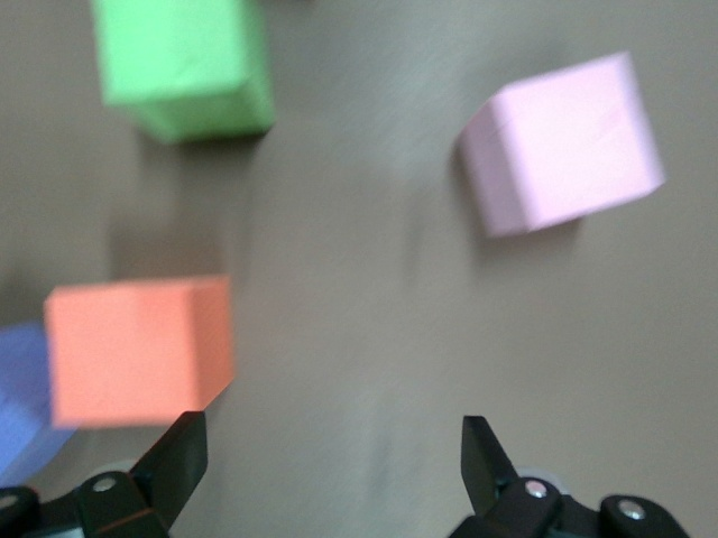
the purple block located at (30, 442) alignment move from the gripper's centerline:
left 13.9 cm; down 1.6 cm
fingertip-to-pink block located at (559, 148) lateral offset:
right 9.9 cm
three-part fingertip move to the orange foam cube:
left 8.9 cm; up 2.6 cm; forward 3.1 cm
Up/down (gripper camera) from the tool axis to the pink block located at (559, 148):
up
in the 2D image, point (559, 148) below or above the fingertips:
above
